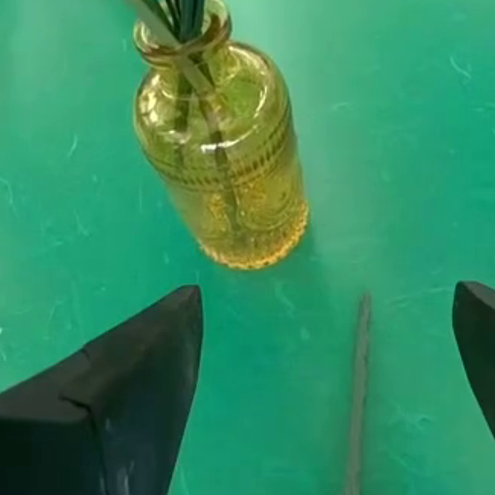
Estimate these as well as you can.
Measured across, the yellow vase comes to 5.7 centimetres.
